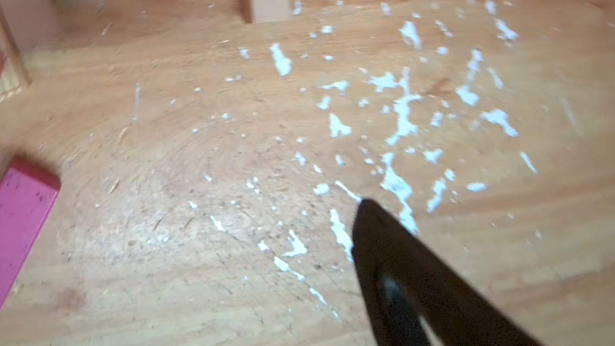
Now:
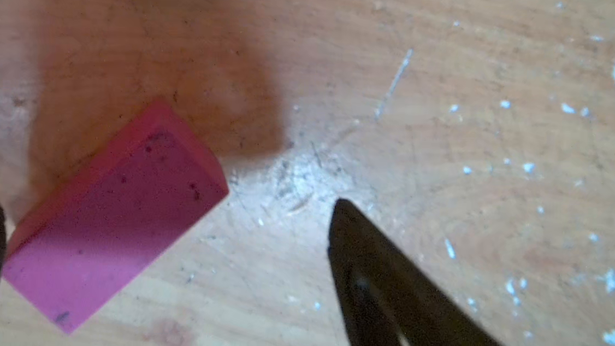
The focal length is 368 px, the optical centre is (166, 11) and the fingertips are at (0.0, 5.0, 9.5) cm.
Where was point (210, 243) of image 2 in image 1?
[74, 230]
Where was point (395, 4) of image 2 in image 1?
[120, 64]
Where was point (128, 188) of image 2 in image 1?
[4, 210]
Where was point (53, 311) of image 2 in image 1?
out of view
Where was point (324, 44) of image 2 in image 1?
[93, 96]
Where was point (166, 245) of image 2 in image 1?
[36, 234]
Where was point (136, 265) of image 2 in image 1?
[22, 252]
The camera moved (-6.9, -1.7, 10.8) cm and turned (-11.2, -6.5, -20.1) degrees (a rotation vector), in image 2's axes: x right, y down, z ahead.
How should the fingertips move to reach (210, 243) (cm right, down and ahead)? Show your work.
Same point in image 1: (74, 230)
Lens distortion: small
Corrected for the turn = (74, 230) rotated by (11.2, 6.5, 20.1) degrees = (72, 106)
Shift in x = 72 - 210 = -138 px
Pixels from centre = 72 - 166 = -94 px
Depth = (focal length · move right - pixels from centre · move ahead) / shift = (368 · (-6.9) - (-94) · 10.8) / (-138) = (-2539.2 - (-1015.2)) / (-138) = -1524 / (-138) = 11.0 cm
Right of the camera ≈ 1.3 cm
Down from the camera ≈ 6.5 cm
Offset = (right, down, depth) - fingertips = (1.3, 6.5, 11.0) - (0.0, 5.0, 9.5) = (1.3, 1.5, 1.5) cm
Between the fingers? no
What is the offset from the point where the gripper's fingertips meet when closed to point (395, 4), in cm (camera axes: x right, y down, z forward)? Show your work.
Same point in image 1: (120, 64)
Lens distortion: small
Corrected for the turn = (120, 64) rotated by (11.2, 6.5, 20.1) degrees = (159, -19)
Shift in x = 159 - 395 = -236 px
Pixels from centre = 159 - 166 = -7 px
Depth = (focal length · move right - pixels from centre · move ahead) / shift = (368 · (-6.9) - (-7) · 10.8) / (-236) = (-2539.2 - (-75.6)) / (-236) = -2463.6 / (-236) = 10.4 cm
Right of the camera = (x - centre x) · depth / focal length = (395 - 166) · 10.4 / 368 = 6.5 cm
Down from the camera = (y - centre y) · depth / focal length = (4 - 11) · 10.4 / 368 = -0.2 cm
Offset = (right, down, depth) - fingertips = (6.5, -0.2, 10.4) - (0.0, 5.0, 9.5) = (6.5, -5.2, 0.9) cm
Between the fingers? no
